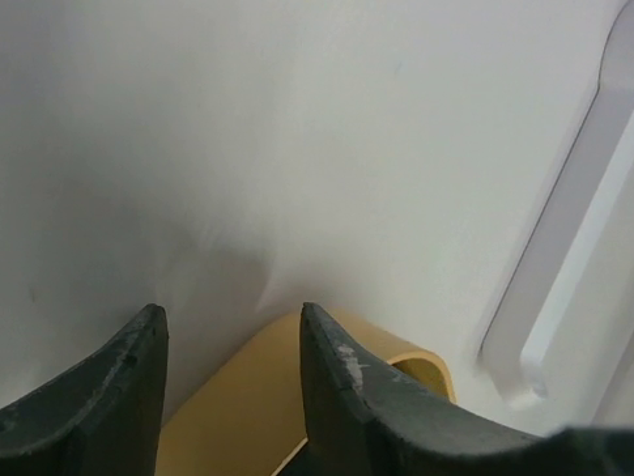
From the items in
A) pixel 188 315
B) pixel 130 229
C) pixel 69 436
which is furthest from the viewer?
pixel 188 315

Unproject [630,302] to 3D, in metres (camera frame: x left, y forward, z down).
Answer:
(-0.231, 0.454, 0.048)

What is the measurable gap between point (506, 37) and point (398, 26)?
6.5 cm

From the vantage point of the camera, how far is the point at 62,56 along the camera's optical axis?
0.365 ft

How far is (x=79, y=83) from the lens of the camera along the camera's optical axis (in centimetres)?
11.6

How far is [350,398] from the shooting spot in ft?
0.278

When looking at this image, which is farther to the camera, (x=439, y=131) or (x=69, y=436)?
(x=439, y=131)

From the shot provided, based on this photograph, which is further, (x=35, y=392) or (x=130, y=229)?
(x=130, y=229)

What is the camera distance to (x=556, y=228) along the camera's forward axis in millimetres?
285

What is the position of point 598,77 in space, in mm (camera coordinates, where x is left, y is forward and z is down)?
(-134, 294, -77)

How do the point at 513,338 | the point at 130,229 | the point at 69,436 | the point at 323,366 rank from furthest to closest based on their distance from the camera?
the point at 513,338, the point at 130,229, the point at 323,366, the point at 69,436

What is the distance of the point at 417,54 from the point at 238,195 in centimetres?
8.1

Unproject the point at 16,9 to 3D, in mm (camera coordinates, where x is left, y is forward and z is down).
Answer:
(58, 103, -44)

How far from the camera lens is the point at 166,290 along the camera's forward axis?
0.148m

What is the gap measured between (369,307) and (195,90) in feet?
0.370

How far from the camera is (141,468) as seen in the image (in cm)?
10.1

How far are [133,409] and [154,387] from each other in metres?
0.021

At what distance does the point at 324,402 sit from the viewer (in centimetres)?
10.1

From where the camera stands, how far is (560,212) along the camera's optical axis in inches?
11.25

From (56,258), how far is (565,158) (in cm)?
25.3

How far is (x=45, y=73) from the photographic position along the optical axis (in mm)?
110

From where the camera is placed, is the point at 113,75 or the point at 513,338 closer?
the point at 113,75

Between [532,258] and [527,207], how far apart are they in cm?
2.5
